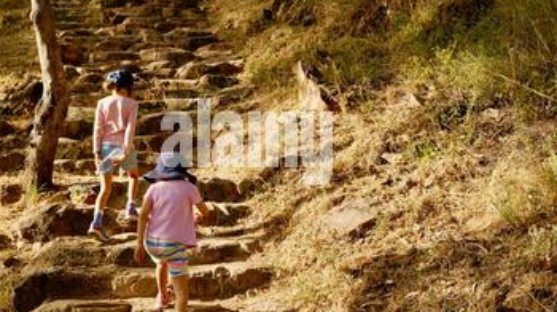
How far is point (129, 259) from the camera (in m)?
5.09
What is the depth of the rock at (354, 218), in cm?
492.2
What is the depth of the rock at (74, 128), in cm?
737.1
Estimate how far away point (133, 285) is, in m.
4.84
